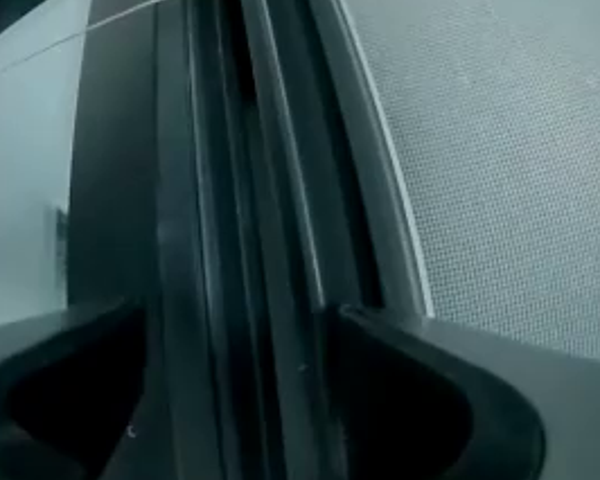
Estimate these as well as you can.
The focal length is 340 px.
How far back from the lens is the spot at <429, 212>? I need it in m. The spot at <429, 212> sits about 0.190 meters away.
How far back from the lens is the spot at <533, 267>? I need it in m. The spot at <533, 267> sits about 0.177 meters away.
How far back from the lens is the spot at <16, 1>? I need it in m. The spot at <16, 1> sits about 0.495 meters away.
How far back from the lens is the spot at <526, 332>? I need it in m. The spot at <526, 332> sits about 0.176 meters away.
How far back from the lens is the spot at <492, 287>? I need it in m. The spot at <492, 287> sits about 0.182 meters away.
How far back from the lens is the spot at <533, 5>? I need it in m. The spot at <533, 5> sits about 0.181 meters away.
